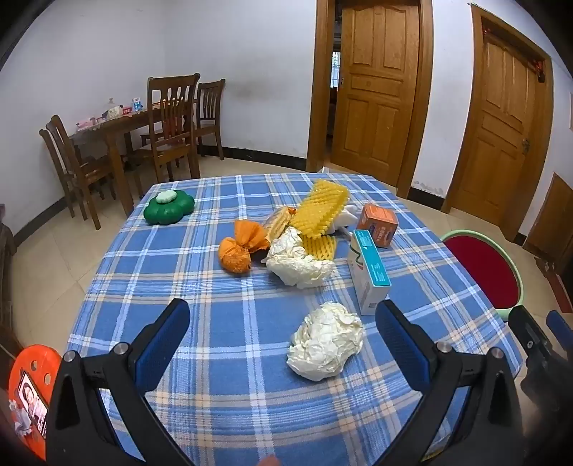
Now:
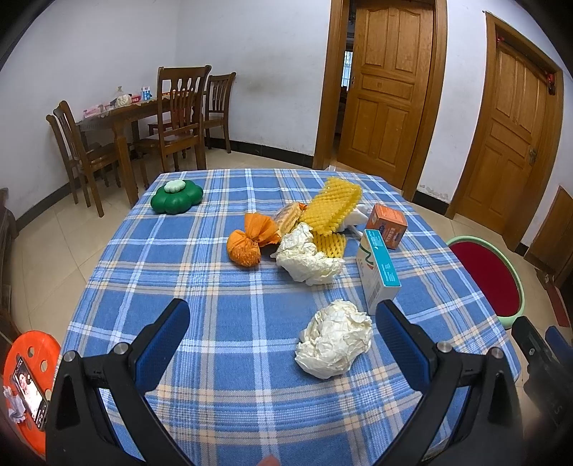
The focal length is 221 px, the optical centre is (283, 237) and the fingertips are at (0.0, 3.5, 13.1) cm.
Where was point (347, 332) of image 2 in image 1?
[336, 334]
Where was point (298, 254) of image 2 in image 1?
[286, 258]
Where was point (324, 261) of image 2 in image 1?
[313, 264]
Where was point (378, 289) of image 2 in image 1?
[368, 290]
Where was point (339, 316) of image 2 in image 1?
[328, 318]
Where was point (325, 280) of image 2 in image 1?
[316, 282]
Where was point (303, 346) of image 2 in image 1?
[294, 349]
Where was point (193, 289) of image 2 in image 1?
[186, 297]
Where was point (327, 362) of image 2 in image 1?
[317, 364]
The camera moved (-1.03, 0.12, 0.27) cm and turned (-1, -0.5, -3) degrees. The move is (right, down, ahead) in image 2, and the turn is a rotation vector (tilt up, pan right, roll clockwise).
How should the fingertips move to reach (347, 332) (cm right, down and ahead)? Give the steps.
In image 1: (336, 334)
Lens distortion: too large to triangulate
Depth by eye ≈ 14.5 cm
Right of the camera ≈ 4.6 cm
Down from the camera ≈ 6.9 cm
Offset = (right, down, depth) − fingertips = (4.6, 6.9, 14.5) − (0.0, 3.5, 13.1) = (4.6, 3.4, 1.4) cm
Between the fingers? no
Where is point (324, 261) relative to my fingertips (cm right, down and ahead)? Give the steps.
In image 1: (313, 264)
Lens distortion: too large to triangulate
Depth by eye ≈ 21.8 cm
Right of the camera = (x − centre x) × depth / focal length = (324 − 283) × 21.8 / 221 = 4.0 cm
Down from the camera = (y − centre y) × depth / focal length = (261 − 237) × 21.8 / 221 = 2.4 cm
Offset = (right, down, depth) − fingertips = (4.0, 2.4, 21.8) − (0.0, 3.5, 13.1) = (4.0, -1.1, 8.7) cm
Between the fingers? no
